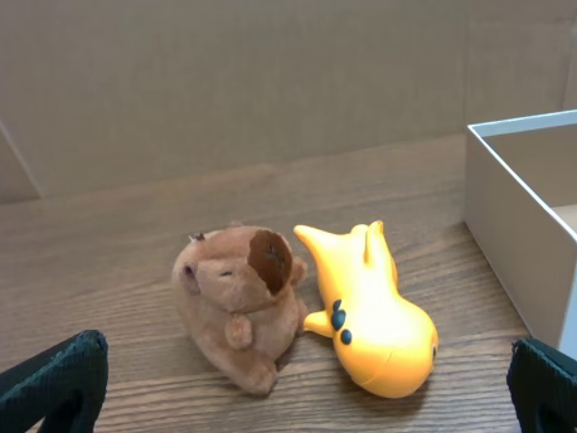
Question: How wide is the brown plush animal at pixel (237, 275), for grasping purposes? Reply in plain English.
Answer: The brown plush animal at pixel (237, 275) is approximately 9.9 centimetres in width.

Question: what is distance between the yellow toy at pixel (379, 327) and the brown plush animal at pixel (237, 275)
Reply in plain English.
Answer: Taking depth into account, the yellow toy at pixel (379, 327) and the brown plush animal at pixel (237, 275) are 9.0 centimetres apart.

